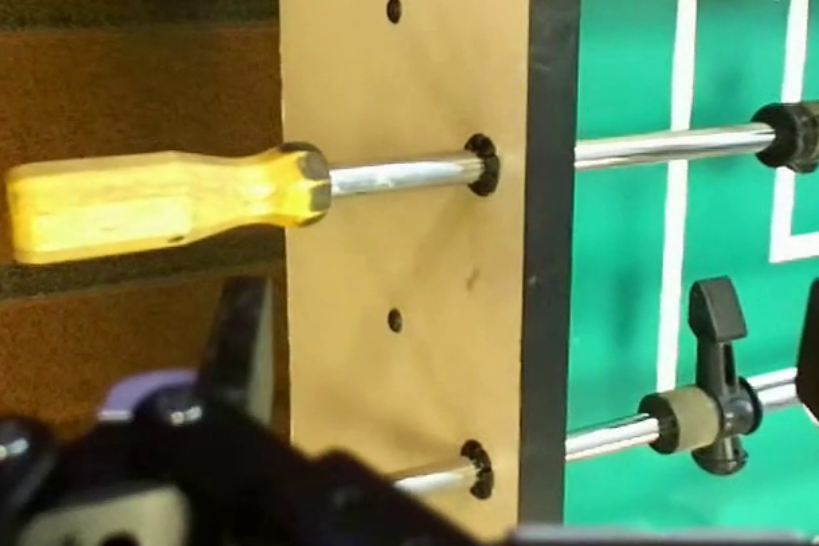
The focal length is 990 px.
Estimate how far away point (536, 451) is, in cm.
45.4
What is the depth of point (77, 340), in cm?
125.1
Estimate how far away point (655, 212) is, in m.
0.608
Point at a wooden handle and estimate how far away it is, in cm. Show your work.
Pixel: (141, 203)
Edge pixels: (11, 216), (329, 187)
Apparent size = √((329 − 11)² + (216 − 187)²) = 319 px
Actual size ≈ 12.4 cm
Distance = focal length × actual size / apparent size = 990 × 12.4 / 319 = 38.5 cm
